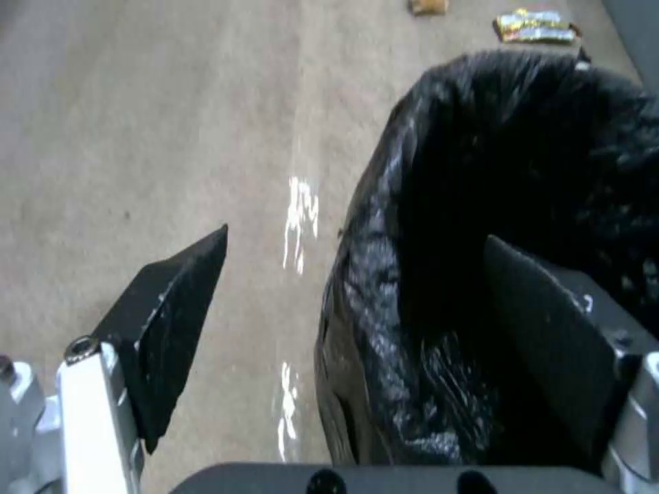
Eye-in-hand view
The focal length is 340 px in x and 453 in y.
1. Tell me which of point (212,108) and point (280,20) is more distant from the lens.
point (280,20)
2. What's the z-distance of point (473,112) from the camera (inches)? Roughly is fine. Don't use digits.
seven inches
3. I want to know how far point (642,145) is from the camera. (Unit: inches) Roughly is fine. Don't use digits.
seven inches
